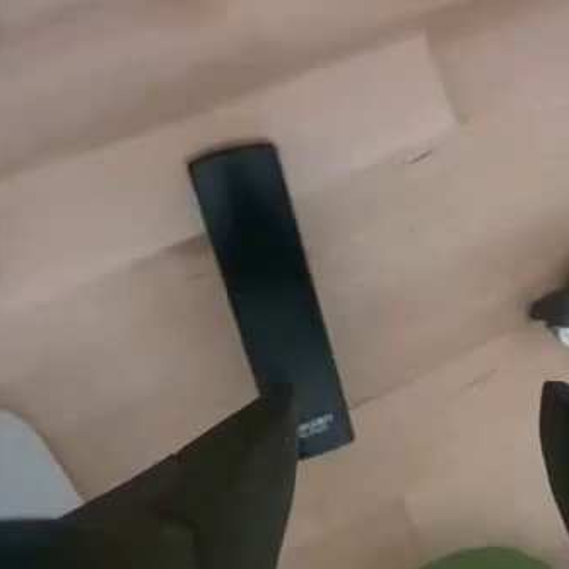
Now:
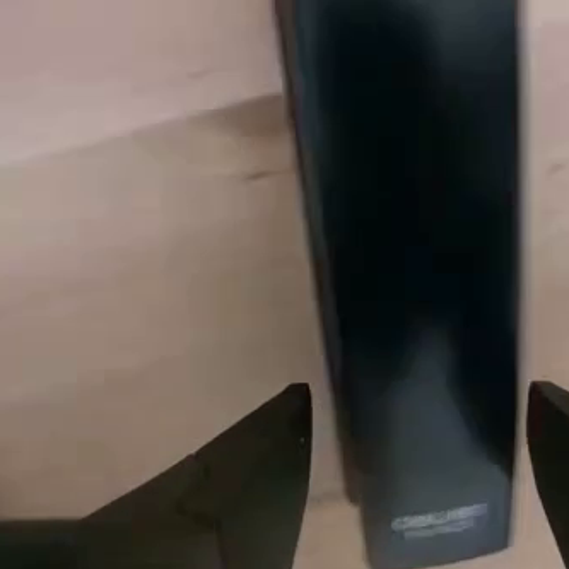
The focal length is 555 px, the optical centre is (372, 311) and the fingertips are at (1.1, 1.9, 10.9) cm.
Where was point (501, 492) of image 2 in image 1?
[340, 408]
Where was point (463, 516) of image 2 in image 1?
[321, 423]
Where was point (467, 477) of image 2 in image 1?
[321, 402]
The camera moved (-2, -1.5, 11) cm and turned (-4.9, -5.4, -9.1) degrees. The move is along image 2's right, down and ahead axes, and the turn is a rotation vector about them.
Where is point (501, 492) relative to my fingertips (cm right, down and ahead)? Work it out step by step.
Match in image 1: (340, 408)
Lens distortion: small
With the camera's turn undone = (340, 408) rotated by (4.9, 5.4, 9.1) degrees = (381, 358)
Disparity in y = 358 - 492 = -134 px
Pixels from centre = 358 - 311 = 47 px
Depth = (focal length * move down - pixels from centre * move ahead) / disparity = (555 * (-1.5) - 47 * 11) / (-134) = (-832.5 - 517) / (-134) = -1349.5 / (-134) = 10.1 cm
Right of the camera = (x - centre x) * depth / focal length = (501 - 372) * 10.1 / 555 = 2.3 cm
Down from the camera = (y - centre y) * depth / focal length = (492 - 311) * 10.1 / 555 = 3.3 cm
From the fingertips = (right, down, depth) - fingertips = (2.3, 3.3, 10.1) - (1.1, 1.9, 10.9) = (1.2, 1.4, -0.8) cm
Between the fingers? maybe
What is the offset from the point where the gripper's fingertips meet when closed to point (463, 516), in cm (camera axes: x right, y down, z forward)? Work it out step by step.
Match in image 1: (321, 423)
Lens distortion: small
With the camera's turn undone = (321, 423) rotated by (4.9, 5.4, 9.1) degrees = (361, 369)
Disparity in y = 369 - 516 = -147 px
Pixels from centre = 369 - 311 = 58 px
Depth = (focal length * move down - pixels from centre * move ahead) / disparity = (555 * (-1.5) - 58 * 11) / (-147) = (-832.5 - 638) / (-147) = -1470.5 / (-147) = 10.0 cm
Right of the camera = (x - centre x) * depth / focal length = (463 - 372) * 10.0 / 555 = 1.6 cm
Down from the camera = (y - centre y) * depth / focal length = (516 - 311) * 10.0 / 555 = 3.7 cm
From the fingertips = (right, down, depth) - fingertips = (1.6, 3.7, 10.0) - (1.1, 1.9, 10.9) = (0.5, 1.8, -0.9) cm
Between the fingers? maybe
